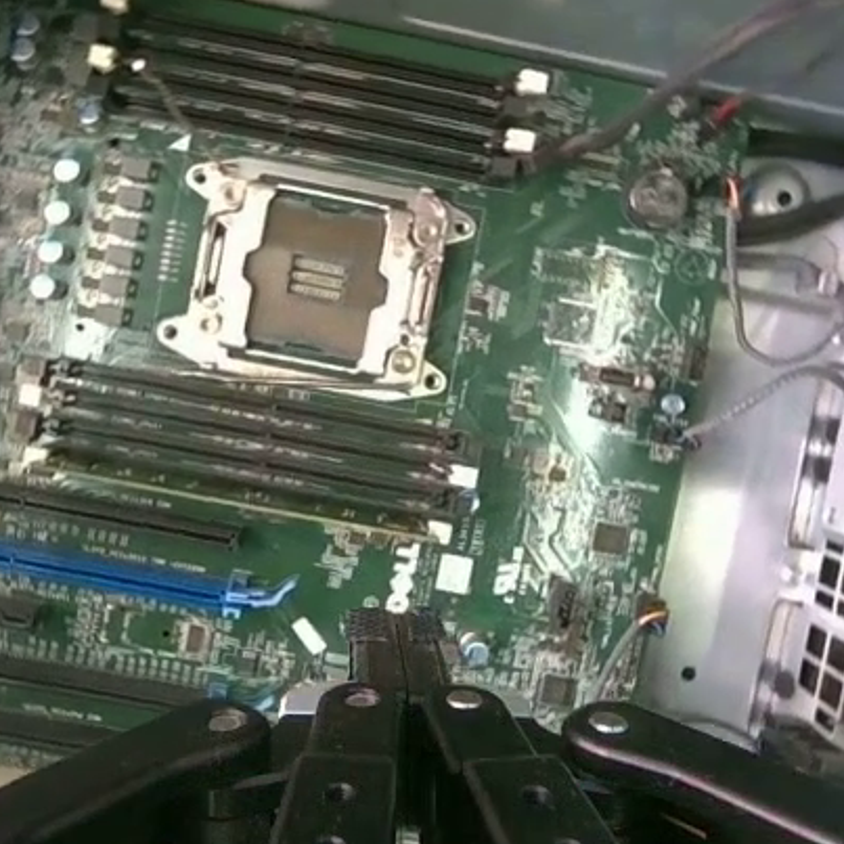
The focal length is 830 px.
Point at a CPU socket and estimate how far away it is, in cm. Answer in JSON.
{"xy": [319, 262], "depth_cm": 29.1}
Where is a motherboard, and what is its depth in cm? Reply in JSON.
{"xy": [254, 346], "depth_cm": 28.9}
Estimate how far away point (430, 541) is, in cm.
29.6
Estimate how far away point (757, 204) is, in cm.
31.3
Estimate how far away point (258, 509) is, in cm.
29.4
